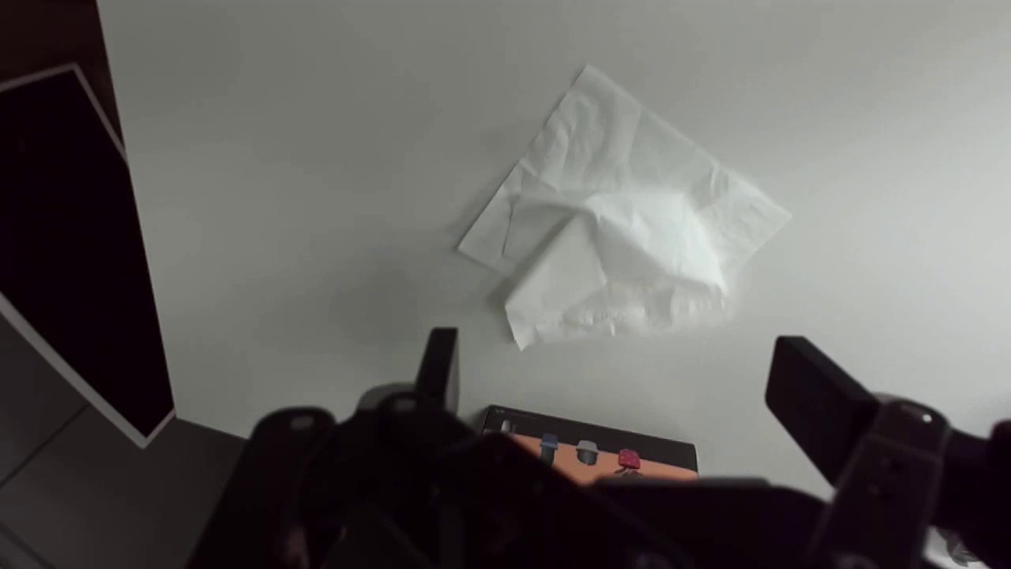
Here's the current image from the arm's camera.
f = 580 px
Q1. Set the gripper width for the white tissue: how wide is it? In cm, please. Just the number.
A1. 23.2

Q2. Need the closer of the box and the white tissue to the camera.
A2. white tissue

